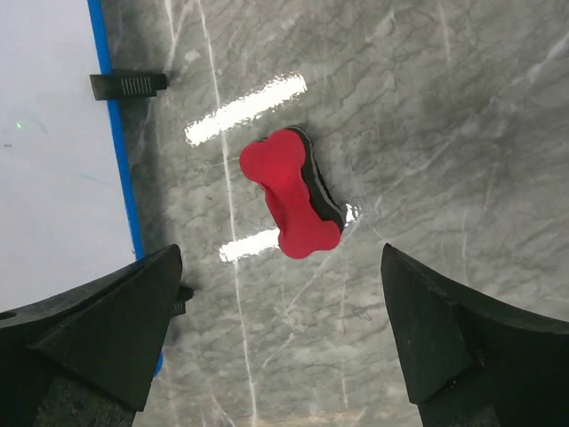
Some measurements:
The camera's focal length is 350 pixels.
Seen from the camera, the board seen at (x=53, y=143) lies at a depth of 18.7 centimeters.
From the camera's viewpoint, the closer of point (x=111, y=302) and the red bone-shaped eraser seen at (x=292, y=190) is point (x=111, y=302).
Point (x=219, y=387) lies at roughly 29.4 centimeters from the camera.
